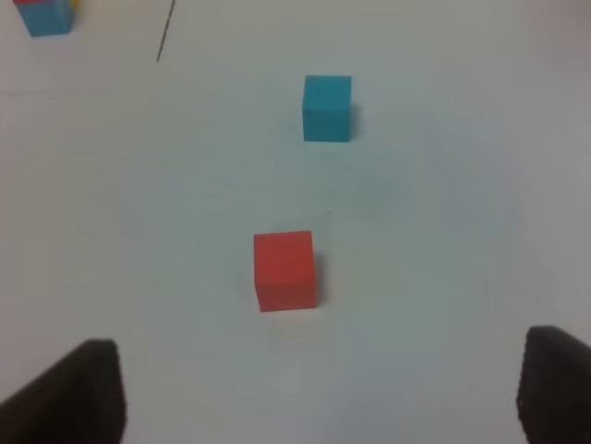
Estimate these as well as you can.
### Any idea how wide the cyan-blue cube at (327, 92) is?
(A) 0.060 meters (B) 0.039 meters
(B)

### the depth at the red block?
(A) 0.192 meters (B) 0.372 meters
(B)

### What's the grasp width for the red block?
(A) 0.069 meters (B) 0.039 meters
(B)

